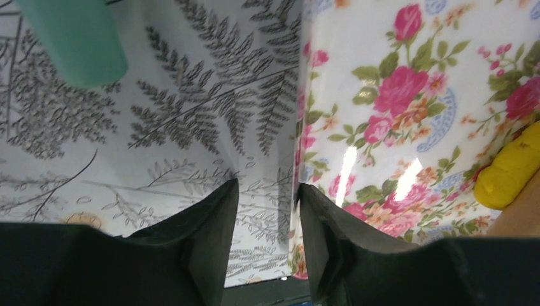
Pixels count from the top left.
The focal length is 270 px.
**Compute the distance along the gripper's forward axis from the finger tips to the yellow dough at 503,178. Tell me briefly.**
The approach depth from the fingertips to the yellow dough at 503,178 is about 1.3 cm.

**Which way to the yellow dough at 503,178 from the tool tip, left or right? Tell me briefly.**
Relative to my fingers, the yellow dough at 503,178 is on my right.

